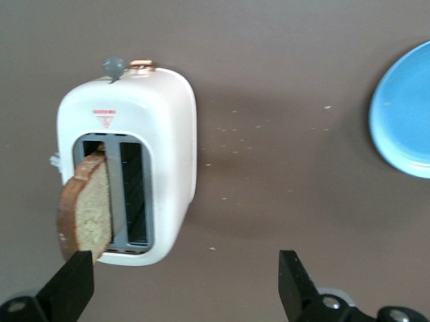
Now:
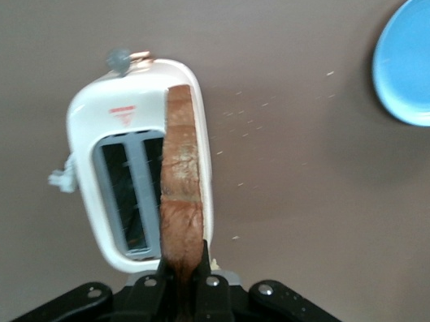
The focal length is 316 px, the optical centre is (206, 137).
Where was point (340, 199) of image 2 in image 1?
[321, 232]
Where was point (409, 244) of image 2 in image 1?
[388, 293]
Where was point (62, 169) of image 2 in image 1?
hidden
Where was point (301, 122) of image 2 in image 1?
[291, 149]
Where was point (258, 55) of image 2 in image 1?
[257, 78]
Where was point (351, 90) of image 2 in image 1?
[347, 127]
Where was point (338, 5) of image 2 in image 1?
[344, 42]
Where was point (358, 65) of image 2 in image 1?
[357, 103]
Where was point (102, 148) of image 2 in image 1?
[84, 142]
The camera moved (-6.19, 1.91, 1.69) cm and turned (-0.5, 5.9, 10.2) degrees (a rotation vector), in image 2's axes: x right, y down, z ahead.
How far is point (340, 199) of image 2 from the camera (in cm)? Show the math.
Same point in image 1: (321, 232)
Lens distortion: small
Without the rotation = (321, 232) rotated by (0.5, -5.9, -10.2) degrees = (299, 208)
Parallax in x = 299 - 340 = -41 px
Pixels from centre = 299 - 206 = 93 px
Depth = (focal length * move right - pixels from centre * move ahead) / parallax = (316 * (-6.19) - 93 * 1.69) / (-41) = (-1956.04 - 157.17) / (-41) = -2113.21 / (-41) = 51.5 cm
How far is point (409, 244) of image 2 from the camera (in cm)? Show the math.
Same point in image 1: (388, 293)
Lens distortion: small
Without the rotation = (388, 293) rotated by (0.5, -5.9, -10.2) degrees = (369, 251)
Parallax in x = 369 - 409 = -40 px
Pixels from centre = 369 - 206 = 163 px
Depth = (focal length * move right - pixels from centre * move ahead) / parallax = (316 * (-6.19) - 163 * 1.69) / (-40) = (-1956.04 - 275.47) / (-40) = -2231.51 / (-40) = 55.8 cm
